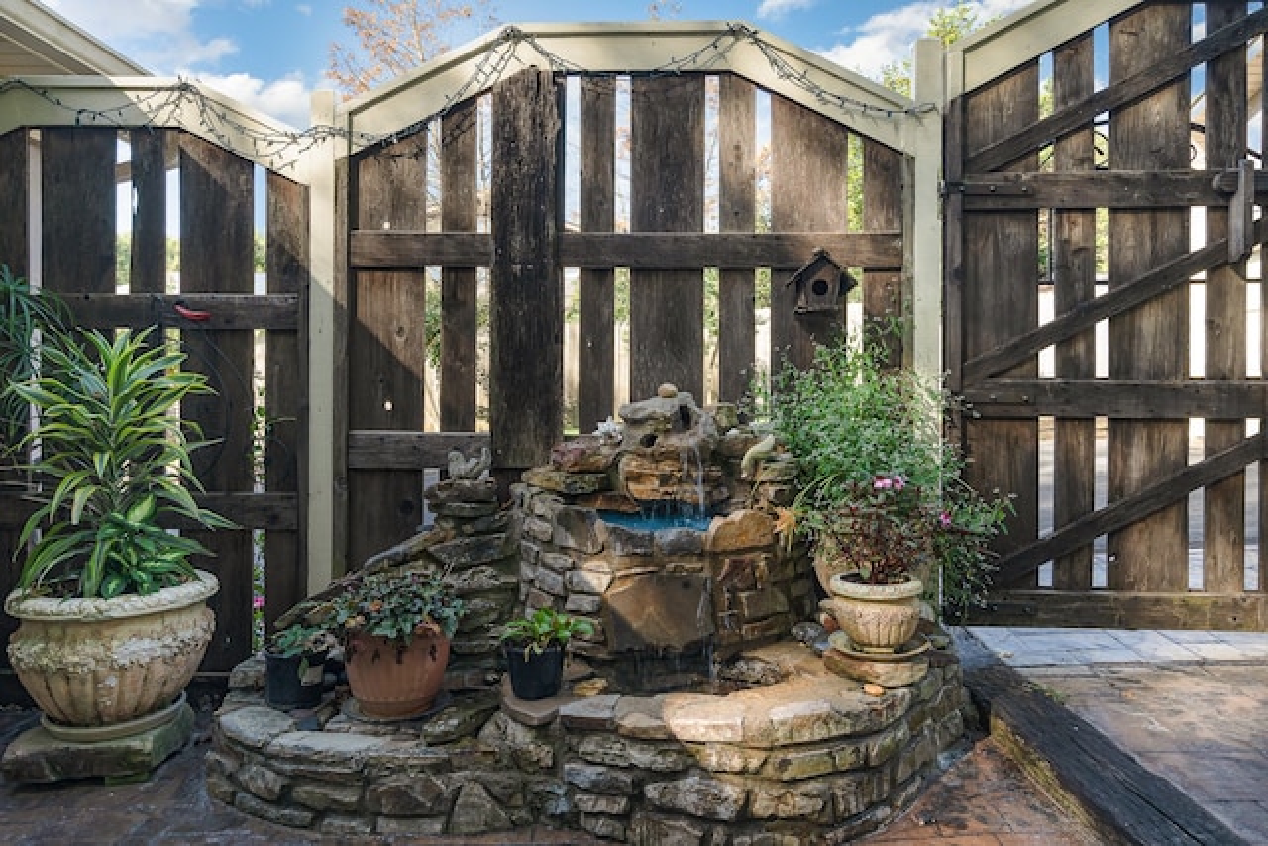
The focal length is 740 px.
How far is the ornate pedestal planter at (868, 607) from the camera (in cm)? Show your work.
Opposite edges: (825, 606), (921, 606)
Physical size: about 32.8 cm
Size in pixels = 921 - 825 = 96 px
Distance from the camera = focal length * physical size / size in pixels = 740 * 32.8 / 96 = 252.8 cm
